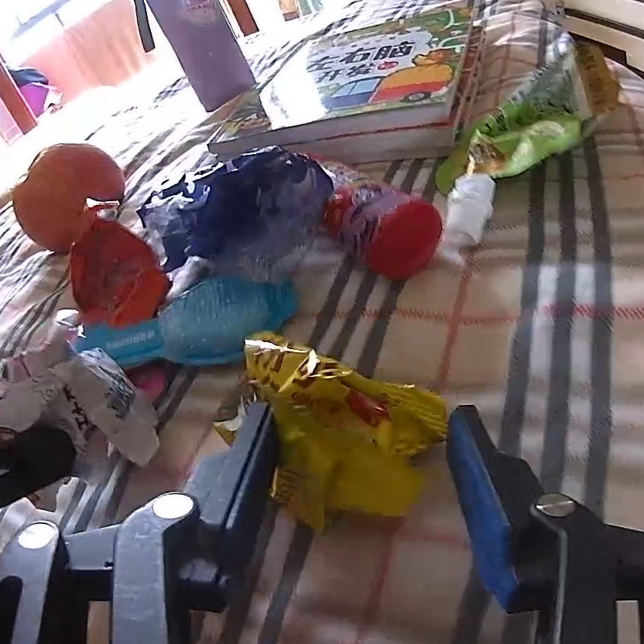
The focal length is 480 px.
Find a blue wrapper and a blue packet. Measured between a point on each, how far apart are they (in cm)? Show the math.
Blue wrapper: at (248, 213), depth: about 17.9 cm
Blue packet: at (204, 324), depth: about 18.6 cm
Offset in the image plane: about 4.8 cm
Depth offset = 18.6 - 17.9 = 0.7 cm
Straight-line distance = sqrt(offset in the image plane^2 + depth offset^2) = sqrt(4.8^2 + 0.7^2) = 4.9 cm
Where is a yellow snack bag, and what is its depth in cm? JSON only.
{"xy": [351, 433], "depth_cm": 11.3}
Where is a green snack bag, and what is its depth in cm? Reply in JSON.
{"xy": [570, 94], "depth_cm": 20.7}
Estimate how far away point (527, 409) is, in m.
0.129
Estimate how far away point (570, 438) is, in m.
0.118
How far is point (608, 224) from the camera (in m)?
0.161
